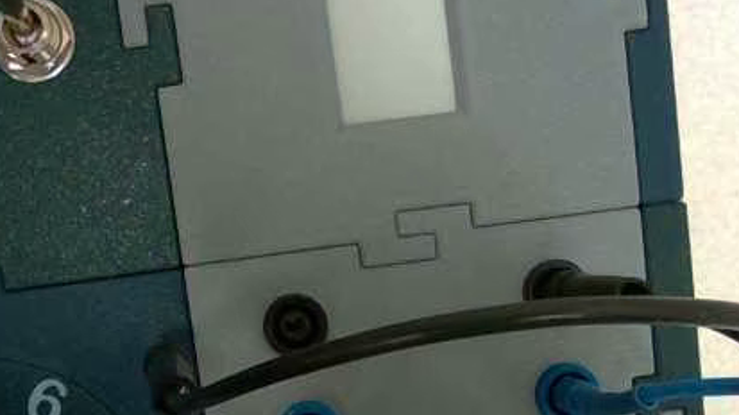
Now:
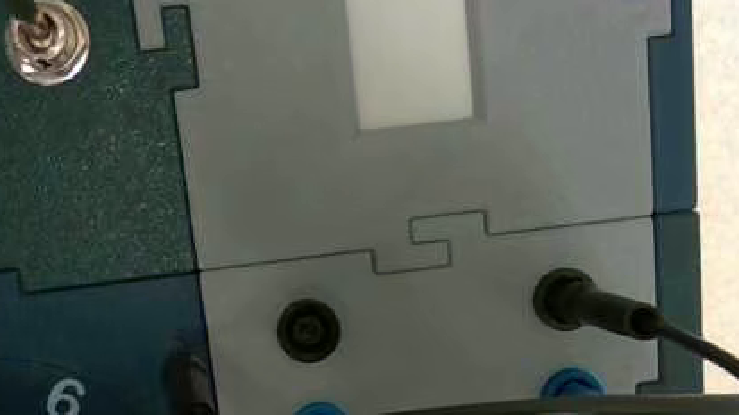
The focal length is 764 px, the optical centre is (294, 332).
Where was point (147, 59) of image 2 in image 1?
[131, 56]
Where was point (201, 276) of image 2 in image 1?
[185, 272]
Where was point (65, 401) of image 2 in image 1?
[46, 402]
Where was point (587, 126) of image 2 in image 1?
[570, 118]
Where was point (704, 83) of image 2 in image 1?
[685, 100]
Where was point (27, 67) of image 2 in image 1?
[13, 64]
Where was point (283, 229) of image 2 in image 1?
[268, 224]
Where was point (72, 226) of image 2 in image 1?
[55, 222]
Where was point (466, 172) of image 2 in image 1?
[450, 165]
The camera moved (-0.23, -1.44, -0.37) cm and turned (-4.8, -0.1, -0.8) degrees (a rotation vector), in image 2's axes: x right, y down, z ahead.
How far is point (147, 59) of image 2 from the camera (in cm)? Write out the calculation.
Match in image 1: (131, 56)
Lens distortion: small
Corrected for the turn = (131, 56) rotated by (4.8, 0.1, 0.8) degrees = (131, -21)
Disparity in y = -21 − 59 = -80 px
Pixels from centre = -21 − 332 = -353 px
Depth = (focal length × move down − pixels from centre × move ahead) ÷ disparity = (764 × (-1.44) − (-353) × (-0.37)) ÷ (-80) = (-1100.16 − 130.61) ÷ (-80) = -1230.77 ÷ (-80) = 15.4 cm
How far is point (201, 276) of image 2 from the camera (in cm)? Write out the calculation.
Match in image 1: (185, 272)
Lens distortion: small
Corrected for the turn = (185, 272) rotated by (4.8, 0.1, 0.8) degrees = (187, 206)
Disparity in y = 206 − 276 = -70 px
Pixels from centre = 206 − 332 = -126 px
Depth = (focal length × move down − pixels from centre × move ahead) ÷ disparity = (764 × (-1.44) − (-126) × (-0.37)) ÷ (-70) = (-1100.16 − 46.62) ÷ (-70) = -1146.78 ÷ (-70) = 16.4 cm
